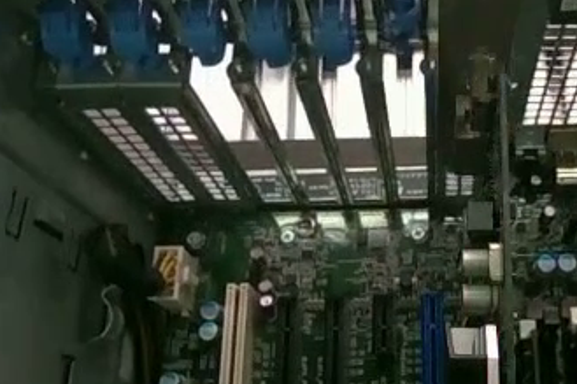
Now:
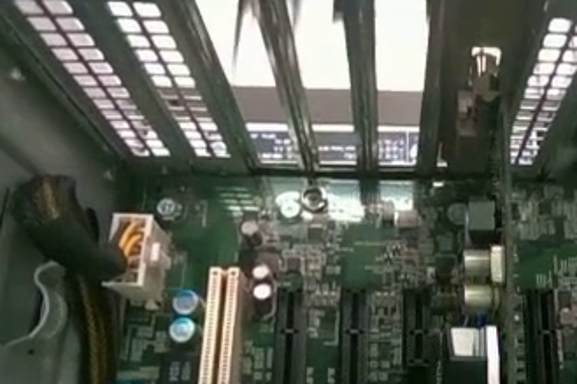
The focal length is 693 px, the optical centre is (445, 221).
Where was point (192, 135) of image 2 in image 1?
[209, 185]
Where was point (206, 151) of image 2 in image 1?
[221, 196]
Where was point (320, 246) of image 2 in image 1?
[311, 264]
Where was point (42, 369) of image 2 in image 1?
[109, 360]
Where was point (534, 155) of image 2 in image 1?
[470, 187]
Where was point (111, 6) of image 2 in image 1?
[147, 110]
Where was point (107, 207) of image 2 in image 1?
[150, 241]
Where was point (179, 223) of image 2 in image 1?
[204, 250]
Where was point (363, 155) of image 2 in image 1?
[340, 193]
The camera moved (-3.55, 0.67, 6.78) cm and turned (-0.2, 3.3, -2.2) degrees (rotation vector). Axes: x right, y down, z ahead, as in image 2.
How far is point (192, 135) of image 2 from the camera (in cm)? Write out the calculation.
Same point in image 1: (209, 185)
Lens distortion: small
Corrected for the turn = (209, 185) rotated by (0.2, -3.3, 2.2) degrees = (165, 172)
Disparity in y = 172 - 135 = 37 px
Pixels from centre = 172 - 221 = -49 px
Depth = (focal length * move down - pixels from centre * move ahead) / disparity = (693 * 0.67 - (-49) * 6.78) / 37 = (464.31 - (-332.22)) / 37 = 796.53 / 37 = 21.5 cm
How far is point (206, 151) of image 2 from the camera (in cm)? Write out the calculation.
Same point in image 1: (221, 196)
Lens distortion: small
Corrected for the turn = (221, 196) rotated by (0.2, -3.3, 2.2) degrees = (177, 183)
Disparity in y = 183 - 151 = 32 px
Pixels from centre = 183 - 221 = -38 px
Depth = (focal length * move down - pixels from centre * move ahead) / disparity = (693 * 0.67 - (-38) * 6.78) / 32 = (464.31 - (-257.64)) / 32 = 721.95 / 32 = 22.6 cm
